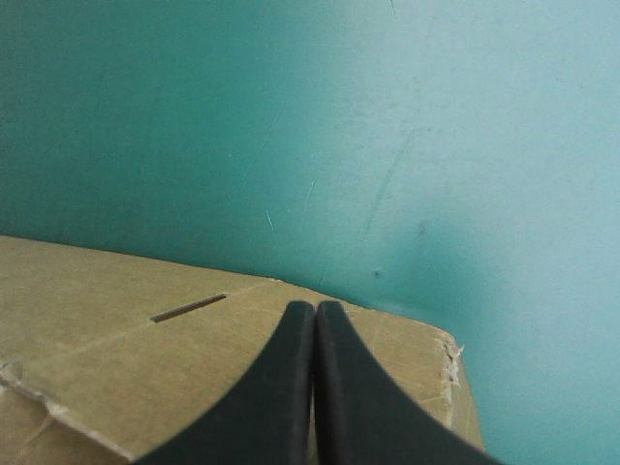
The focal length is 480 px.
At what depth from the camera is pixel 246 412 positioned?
0.236ft

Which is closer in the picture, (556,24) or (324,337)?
(324,337)

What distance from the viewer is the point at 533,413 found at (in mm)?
258

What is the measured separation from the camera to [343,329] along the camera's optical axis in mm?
101

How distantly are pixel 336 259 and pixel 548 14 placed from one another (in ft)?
0.591

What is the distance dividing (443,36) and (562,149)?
92 millimetres

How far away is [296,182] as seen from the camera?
30.1 cm

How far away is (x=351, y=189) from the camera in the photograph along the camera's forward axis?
29.2cm

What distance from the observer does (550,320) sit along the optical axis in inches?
10.21

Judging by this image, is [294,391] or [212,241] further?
[212,241]

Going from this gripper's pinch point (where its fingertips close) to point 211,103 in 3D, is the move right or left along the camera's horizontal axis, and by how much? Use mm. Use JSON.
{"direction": "left", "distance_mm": 65}

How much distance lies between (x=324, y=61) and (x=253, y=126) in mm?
60

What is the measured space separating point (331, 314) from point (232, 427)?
45 millimetres

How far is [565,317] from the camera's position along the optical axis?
0.844ft

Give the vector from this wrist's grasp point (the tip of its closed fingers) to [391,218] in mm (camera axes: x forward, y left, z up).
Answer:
(163, -48, 27)

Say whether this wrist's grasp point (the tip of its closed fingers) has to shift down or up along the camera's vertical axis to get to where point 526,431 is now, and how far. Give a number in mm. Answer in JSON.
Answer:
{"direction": "down", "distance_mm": 87}

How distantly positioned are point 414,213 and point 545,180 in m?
0.072

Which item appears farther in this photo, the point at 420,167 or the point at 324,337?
the point at 420,167

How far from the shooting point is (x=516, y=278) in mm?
265

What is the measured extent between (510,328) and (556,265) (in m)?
0.042

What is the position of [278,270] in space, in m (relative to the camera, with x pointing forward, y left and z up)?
(0.302, 0.019, -0.038)

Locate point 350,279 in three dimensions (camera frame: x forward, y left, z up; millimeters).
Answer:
(290, -25, -42)

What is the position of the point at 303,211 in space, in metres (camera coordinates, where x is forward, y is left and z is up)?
(0.299, 0.003, -0.001)

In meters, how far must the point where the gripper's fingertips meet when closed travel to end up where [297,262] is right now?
0.177

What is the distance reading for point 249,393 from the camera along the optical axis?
0.255ft
